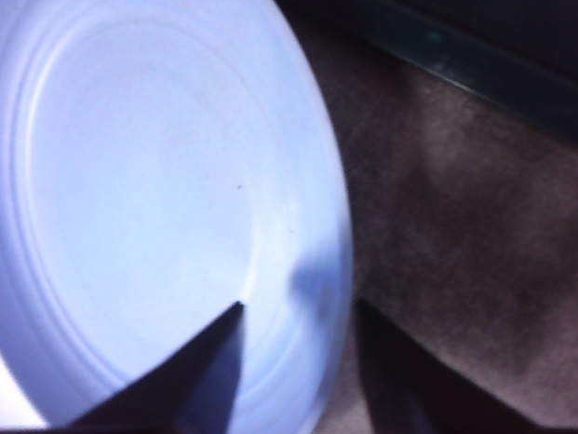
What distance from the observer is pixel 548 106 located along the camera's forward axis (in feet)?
0.296

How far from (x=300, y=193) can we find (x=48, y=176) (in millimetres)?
130

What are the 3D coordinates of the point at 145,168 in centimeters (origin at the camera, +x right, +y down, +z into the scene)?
(-5.5, -1.9, 16.2)

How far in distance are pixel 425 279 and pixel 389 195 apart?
2.5 centimetres

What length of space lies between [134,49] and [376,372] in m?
0.134

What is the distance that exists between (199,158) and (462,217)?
0.089 meters

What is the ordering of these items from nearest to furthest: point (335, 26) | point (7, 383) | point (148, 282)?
1. point (335, 26)
2. point (148, 282)
3. point (7, 383)

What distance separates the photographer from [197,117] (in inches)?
5.71

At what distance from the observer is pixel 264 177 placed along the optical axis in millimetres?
135

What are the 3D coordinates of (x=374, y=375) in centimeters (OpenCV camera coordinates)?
(2.0, 3.7, 9.7)

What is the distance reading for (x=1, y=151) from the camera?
197 millimetres

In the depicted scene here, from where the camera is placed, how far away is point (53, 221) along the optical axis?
19.6 centimetres

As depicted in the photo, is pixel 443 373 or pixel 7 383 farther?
pixel 7 383

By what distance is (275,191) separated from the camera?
0.133 metres

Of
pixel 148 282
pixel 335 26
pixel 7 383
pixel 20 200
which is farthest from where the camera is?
pixel 7 383

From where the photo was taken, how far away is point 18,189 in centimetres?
20.1

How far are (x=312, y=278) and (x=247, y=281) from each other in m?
0.026

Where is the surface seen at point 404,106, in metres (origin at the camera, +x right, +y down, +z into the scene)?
(0.030, -0.028, 0.107)

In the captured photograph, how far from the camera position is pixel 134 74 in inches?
6.10

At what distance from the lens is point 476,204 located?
0.103 m

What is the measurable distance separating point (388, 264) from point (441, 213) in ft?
0.068

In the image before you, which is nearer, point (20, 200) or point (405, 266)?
point (405, 266)

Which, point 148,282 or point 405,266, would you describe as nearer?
point 405,266
